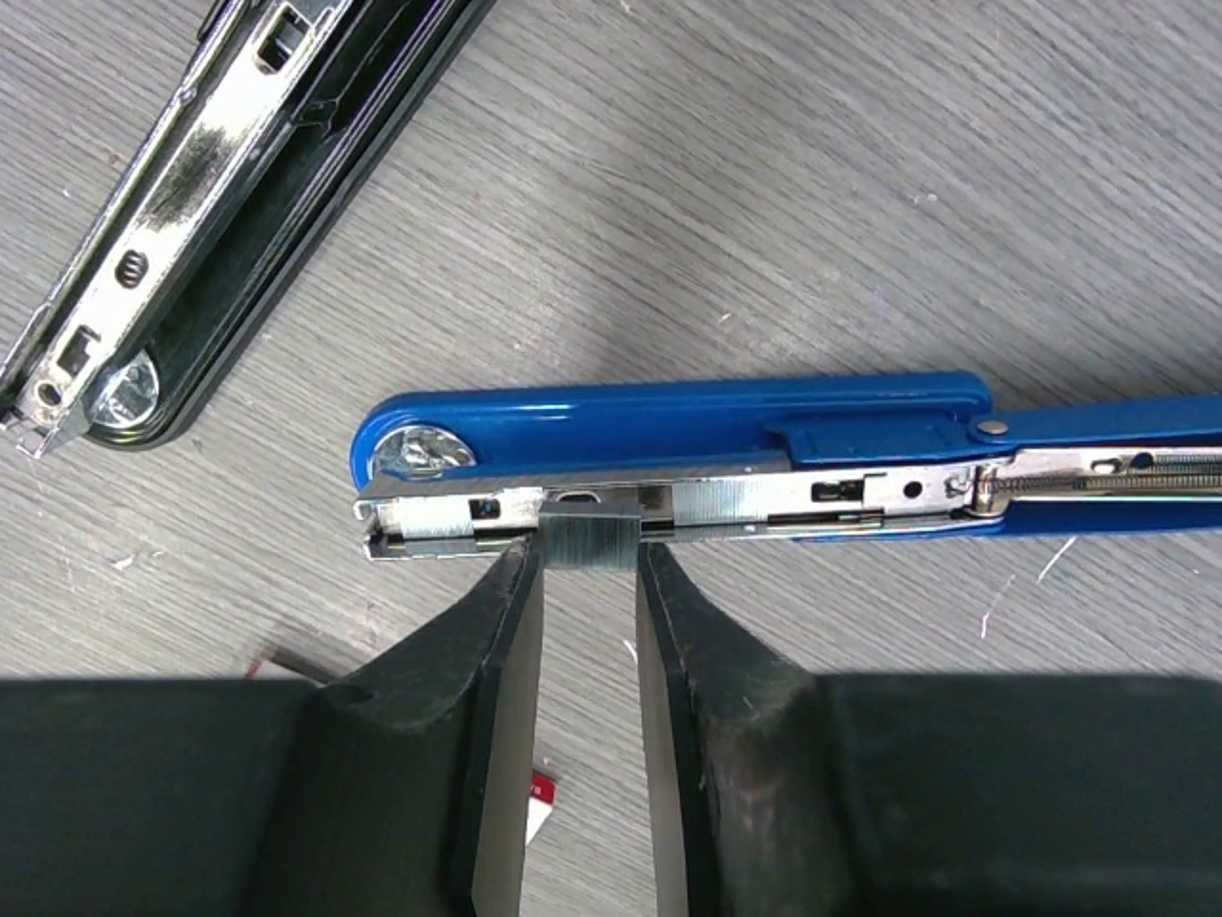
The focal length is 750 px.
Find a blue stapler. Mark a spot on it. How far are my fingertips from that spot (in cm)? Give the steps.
Where the fingertips would meet: at (589, 557), depth: about 14.9 cm
Blue stapler: at (604, 469), depth: about 17.0 cm
Forward = object depth - fingertip depth = 17.0 - 14.9 = 2.1 cm
Right of the fingertips: about 0.3 cm
Down from the fingertips: about -1.7 cm
Straight-line distance = sqrt(forward^2 + right^2 + down^2) = sqrt(2.1^2 + 0.3^2 + (-1.7)^2) = 2.7 cm
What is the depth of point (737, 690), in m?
0.075
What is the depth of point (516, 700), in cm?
9.5
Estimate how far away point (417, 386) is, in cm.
18.6
